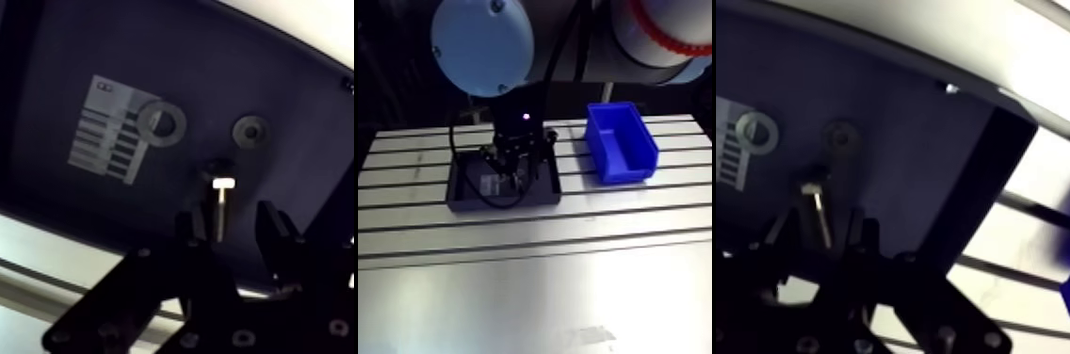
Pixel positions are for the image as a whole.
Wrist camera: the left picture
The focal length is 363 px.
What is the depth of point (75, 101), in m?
0.165
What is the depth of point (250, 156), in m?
0.179
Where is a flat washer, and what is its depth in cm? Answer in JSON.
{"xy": [161, 120], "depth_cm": 16.9}
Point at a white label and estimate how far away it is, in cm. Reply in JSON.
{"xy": [105, 141], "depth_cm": 17.6}
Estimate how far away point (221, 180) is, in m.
0.168
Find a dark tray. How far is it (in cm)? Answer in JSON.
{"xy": [43, 84], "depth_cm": 16.1}
